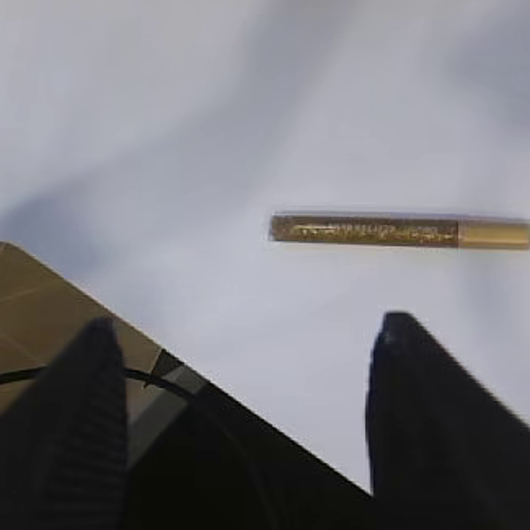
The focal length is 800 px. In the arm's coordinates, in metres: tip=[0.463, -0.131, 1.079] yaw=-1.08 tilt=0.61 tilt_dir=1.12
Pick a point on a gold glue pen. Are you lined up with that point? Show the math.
Gold glue pen: at (401, 230)
Where the gripper would land if lowered vertically: (453, 248)
Error right in the picture ≈ -0.025 m
Error up in the picture ≈ 0.009 m
Picture right, in the arm's axes = (cos(yaw), sin(yaw)) = (cos(-1.08), sin(-1.08)) = (0.471, -0.882)
Picture up, in the arm's axes = (-sin(yaw), cos(yaw)) = (0.882, 0.471)
Move = error right × picture right + error up × picture up = -0.025 × (0.471, -0.882) + 0.009 × (0.882, 0.471) = (-0.004, 0.026) m
Goal = tip + move = (0.463, -0.131) + (-0.004, 0.026) = (0.459, -0.105) m
Distance to move = √((-0.004)² + 0.026²) = 0.026 m
Lined up (within 0.02 m)? 0.026 ≥ 0.02, so no
